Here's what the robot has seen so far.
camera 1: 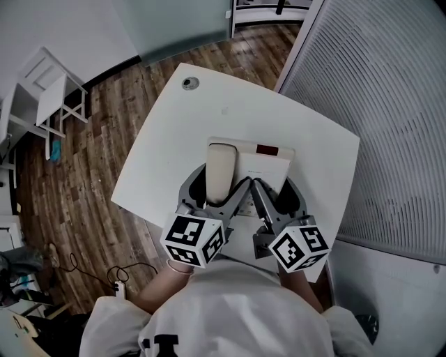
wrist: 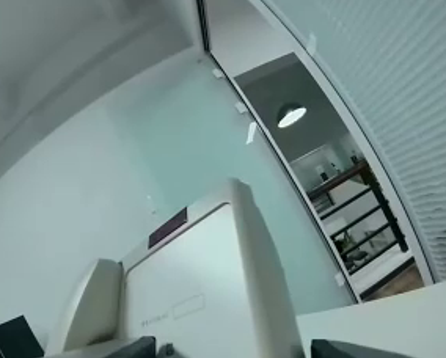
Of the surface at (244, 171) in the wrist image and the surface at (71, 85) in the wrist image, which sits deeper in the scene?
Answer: the surface at (71, 85) in the wrist image
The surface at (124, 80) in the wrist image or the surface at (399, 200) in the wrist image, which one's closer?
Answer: the surface at (399, 200) in the wrist image
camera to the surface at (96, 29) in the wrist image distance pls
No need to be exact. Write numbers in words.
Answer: two hundred eleven centimetres
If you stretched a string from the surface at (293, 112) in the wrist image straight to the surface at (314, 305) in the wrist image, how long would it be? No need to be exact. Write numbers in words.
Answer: two hundred ninety-four centimetres
